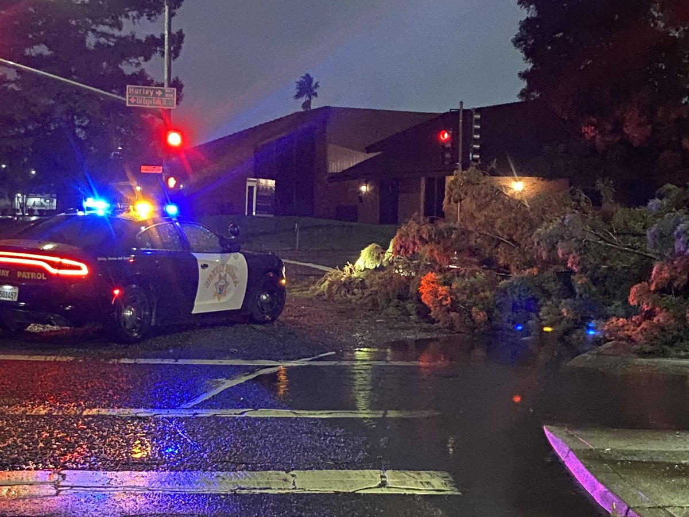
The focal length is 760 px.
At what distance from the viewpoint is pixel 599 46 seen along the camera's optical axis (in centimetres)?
2227

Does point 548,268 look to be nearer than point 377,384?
No

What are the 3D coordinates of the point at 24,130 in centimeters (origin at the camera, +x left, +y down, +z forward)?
(1561, -624, 3703)

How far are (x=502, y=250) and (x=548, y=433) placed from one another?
21.7ft

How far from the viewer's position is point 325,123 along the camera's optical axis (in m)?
39.5

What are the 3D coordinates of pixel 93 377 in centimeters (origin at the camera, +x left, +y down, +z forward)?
(249, 118, 753)

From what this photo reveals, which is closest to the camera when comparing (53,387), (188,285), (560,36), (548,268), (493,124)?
(53,387)

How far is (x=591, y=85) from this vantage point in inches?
891

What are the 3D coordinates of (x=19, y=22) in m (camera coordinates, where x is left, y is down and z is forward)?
(15.00, -10.89, 34.94)

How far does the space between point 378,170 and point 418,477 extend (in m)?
29.3

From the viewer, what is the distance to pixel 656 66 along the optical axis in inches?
869

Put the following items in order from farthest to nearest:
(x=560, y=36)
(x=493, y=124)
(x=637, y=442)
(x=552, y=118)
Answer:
1. (x=493, y=124)
2. (x=552, y=118)
3. (x=560, y=36)
4. (x=637, y=442)

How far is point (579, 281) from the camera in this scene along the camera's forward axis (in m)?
11.1

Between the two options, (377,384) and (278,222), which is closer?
(377,384)

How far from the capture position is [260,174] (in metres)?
42.4

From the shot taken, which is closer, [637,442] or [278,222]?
[637,442]

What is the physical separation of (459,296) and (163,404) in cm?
591

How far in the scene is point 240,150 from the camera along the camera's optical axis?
4241cm

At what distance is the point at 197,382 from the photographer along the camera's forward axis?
7562 mm

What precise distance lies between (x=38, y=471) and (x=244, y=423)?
1689mm

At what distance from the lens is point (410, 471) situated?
17.6 feet

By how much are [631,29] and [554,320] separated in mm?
13837

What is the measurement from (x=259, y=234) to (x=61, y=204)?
50.3ft
